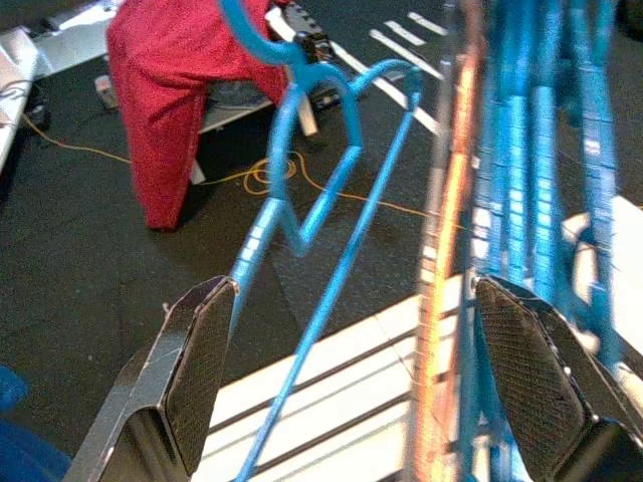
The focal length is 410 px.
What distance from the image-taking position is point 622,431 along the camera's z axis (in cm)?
6.3

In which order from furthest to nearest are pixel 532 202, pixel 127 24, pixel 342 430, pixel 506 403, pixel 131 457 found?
pixel 127 24, pixel 342 430, pixel 532 202, pixel 506 403, pixel 131 457

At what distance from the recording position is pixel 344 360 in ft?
3.019

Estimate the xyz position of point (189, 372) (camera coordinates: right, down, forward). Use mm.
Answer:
(-25, 25, 76)

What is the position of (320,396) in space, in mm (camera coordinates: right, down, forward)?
(-7, 338, 883)

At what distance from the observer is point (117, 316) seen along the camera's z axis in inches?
43.53

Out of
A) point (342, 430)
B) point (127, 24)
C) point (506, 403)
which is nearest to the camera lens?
point (506, 403)

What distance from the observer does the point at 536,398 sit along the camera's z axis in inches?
3.06

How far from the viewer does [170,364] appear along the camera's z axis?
0.072 meters

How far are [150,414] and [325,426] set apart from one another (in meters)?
0.860

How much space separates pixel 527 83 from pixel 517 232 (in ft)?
0.253

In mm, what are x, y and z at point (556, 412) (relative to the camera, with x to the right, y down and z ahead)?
(41, 30, 71)

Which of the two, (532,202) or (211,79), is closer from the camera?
(532,202)

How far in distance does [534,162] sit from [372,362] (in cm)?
80.3

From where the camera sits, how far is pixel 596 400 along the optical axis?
0.065 metres

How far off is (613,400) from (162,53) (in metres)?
1.233

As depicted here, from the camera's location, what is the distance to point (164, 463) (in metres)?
0.070

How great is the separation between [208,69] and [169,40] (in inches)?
5.93

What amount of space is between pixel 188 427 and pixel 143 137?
1188mm

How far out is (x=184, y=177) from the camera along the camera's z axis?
1.214 m

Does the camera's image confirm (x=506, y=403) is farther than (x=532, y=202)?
No

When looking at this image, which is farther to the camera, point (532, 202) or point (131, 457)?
point (532, 202)

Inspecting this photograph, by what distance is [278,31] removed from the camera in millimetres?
1072
